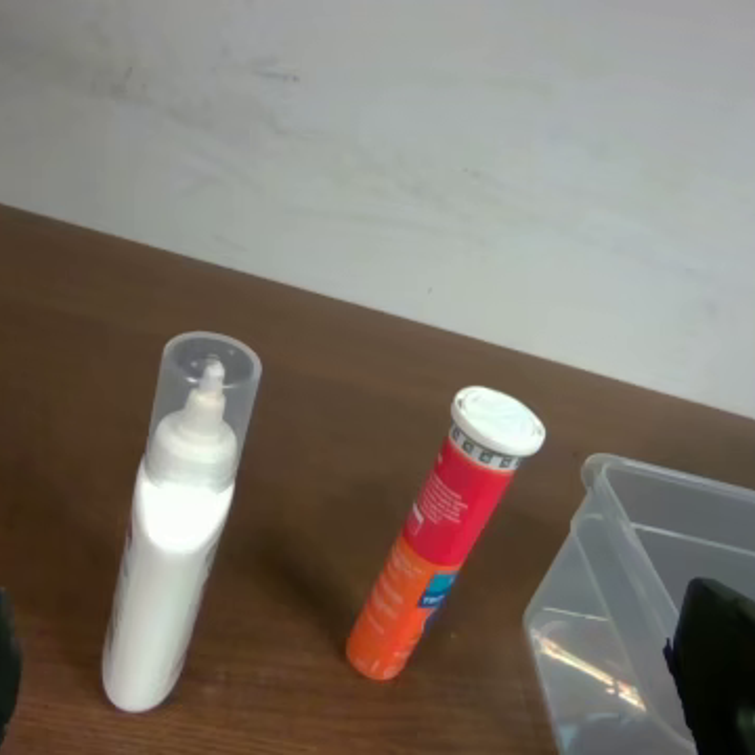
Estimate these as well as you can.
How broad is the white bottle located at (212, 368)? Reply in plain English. To fit around the white bottle located at (212, 368), the fingers should spread 1.0 inches.
